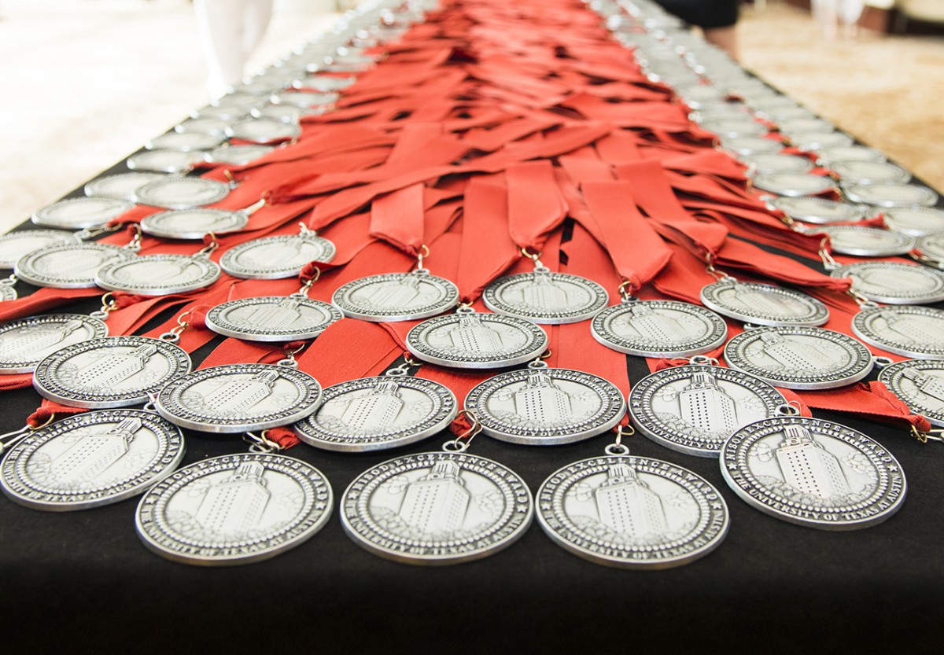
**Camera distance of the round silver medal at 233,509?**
42.7 centimeters from the camera.

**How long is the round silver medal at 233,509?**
My estimate is 6.4 centimeters.

